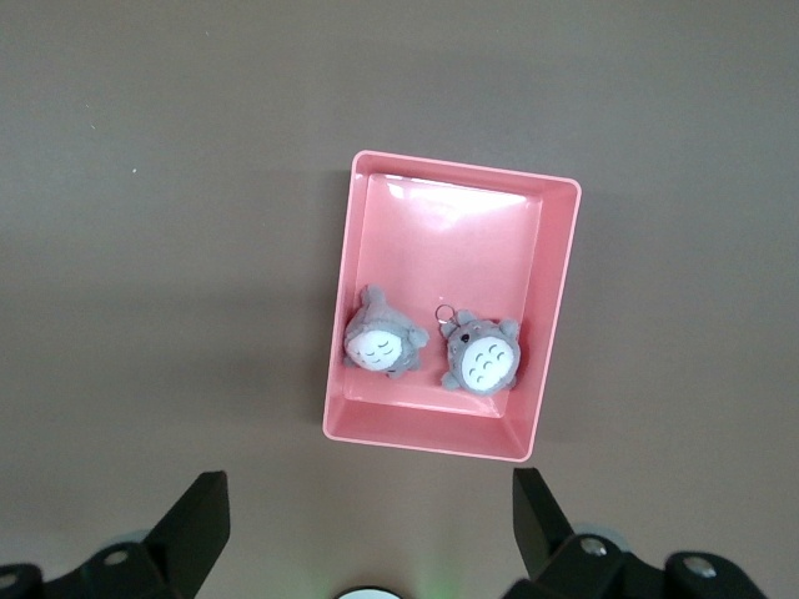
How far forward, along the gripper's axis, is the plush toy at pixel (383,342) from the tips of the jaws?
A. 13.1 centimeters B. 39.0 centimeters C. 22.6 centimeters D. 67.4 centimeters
B.
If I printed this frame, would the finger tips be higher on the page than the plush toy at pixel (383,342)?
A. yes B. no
B.
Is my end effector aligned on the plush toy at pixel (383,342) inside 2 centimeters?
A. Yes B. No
B.
